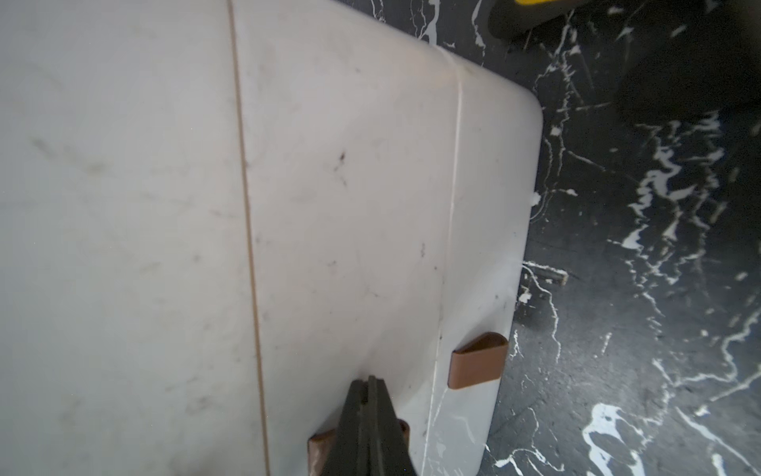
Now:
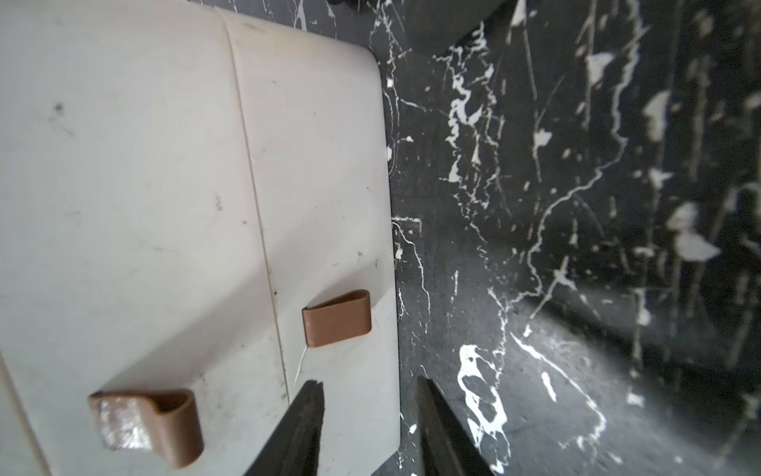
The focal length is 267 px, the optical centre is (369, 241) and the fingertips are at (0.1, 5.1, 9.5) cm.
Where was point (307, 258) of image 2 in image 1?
[465, 302]
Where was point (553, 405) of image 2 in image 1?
out of view
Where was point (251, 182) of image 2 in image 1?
[447, 229]
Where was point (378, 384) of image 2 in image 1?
[478, 418]
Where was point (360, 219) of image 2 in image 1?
[504, 263]
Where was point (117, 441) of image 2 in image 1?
out of view
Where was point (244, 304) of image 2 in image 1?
[418, 348]
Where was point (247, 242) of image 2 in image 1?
[433, 287]
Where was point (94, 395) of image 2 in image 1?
[312, 438]
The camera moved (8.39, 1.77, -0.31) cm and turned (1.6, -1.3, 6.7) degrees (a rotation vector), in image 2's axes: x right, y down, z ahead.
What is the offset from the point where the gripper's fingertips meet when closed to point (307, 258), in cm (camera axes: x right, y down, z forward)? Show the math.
In image 1: (465, 302)
Lens distortion: small
Corrected for the turn = (465, 302) rotated by (-1.6, 1.3, -6.7) degrees = (480, 298)
Shift in x = 480 - 307 = 173 px
Pixels from centre = 480 - 369 = 111 px
Depth = (focal length * move right - pixels from centre * move ahead) / shift = (267 * 8.39 - 111 * (-0.31)) / 173 = (2240.13 - (-34.41)) / 173 = 2274.54 / 173 = 13.1 cm
Right of the camera = (x - centre x) * depth / focal length = (307 - 369) * 13.1 / 267 = -3.0 cm
Down from the camera = (y - centre y) * depth / focal length = (258 - 241) * 13.1 / 267 = 0.8 cm
From the fingertips = (right, down, depth) - fingertips = (-3.0, 0.8, 13.1) - (0.1, 5.1, 9.5) = (-3.1, -4.3, 3.6) cm
Between the fingers? no
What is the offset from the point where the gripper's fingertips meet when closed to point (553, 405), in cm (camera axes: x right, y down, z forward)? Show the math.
In image 1: out of view, so can't triangulate
Depth ≈ 10.7 cm
Right of the camera ≈ 7.4 cm
Down from the camera ≈ 6.2 cm
From the fingertips = (right, down, depth) - fingertips = (7.4, 6.2, 10.7) - (0.1, 5.1, 9.5) = (7.3, 1.1, 1.2) cm
Between the fingers? no
